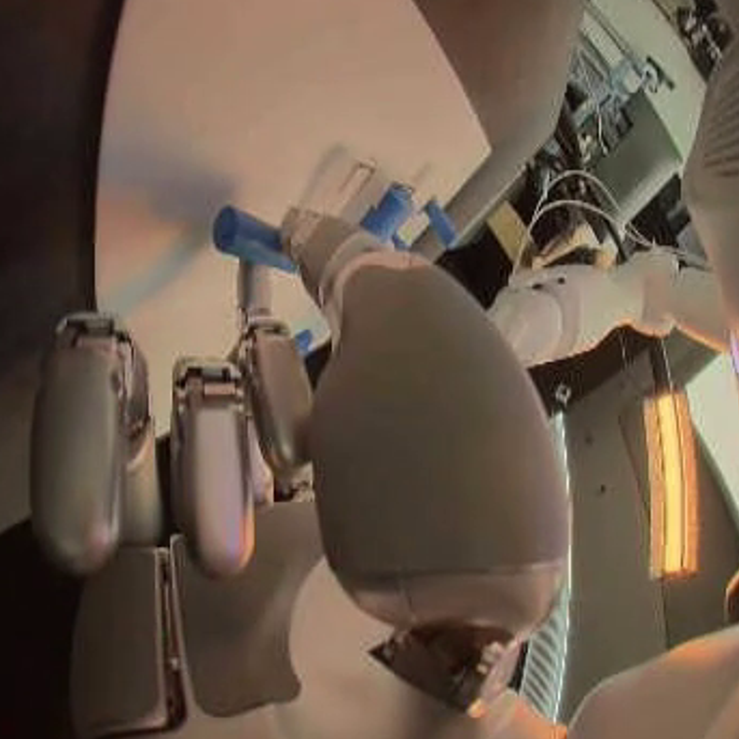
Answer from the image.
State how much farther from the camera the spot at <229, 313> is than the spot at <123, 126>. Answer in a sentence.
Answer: My estimate is 13.2 cm.
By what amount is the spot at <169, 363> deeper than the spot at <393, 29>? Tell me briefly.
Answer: Just about 8.2 cm.
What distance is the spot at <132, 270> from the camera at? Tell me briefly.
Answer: Around 9.3 cm.
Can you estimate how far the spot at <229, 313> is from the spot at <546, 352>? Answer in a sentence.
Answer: I'd say 40.0 cm.
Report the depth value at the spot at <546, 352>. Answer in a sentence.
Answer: It's about 38.1 cm away.
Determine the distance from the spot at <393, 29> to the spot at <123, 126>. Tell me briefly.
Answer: ~10.9 cm
